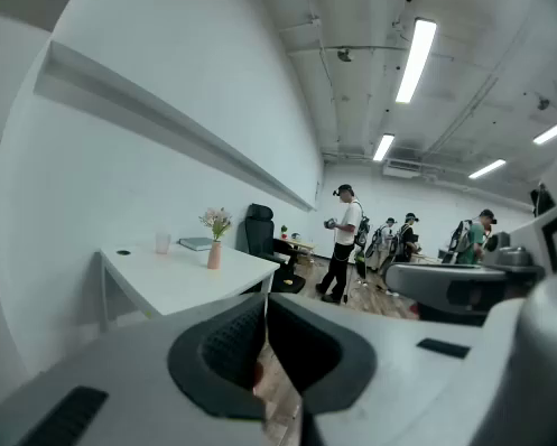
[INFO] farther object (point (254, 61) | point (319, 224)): point (319, 224)
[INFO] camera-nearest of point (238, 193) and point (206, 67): point (206, 67)
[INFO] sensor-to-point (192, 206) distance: 107 centimeters
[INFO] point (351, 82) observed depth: 210 centimeters
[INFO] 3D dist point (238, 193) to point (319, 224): 390 centimeters
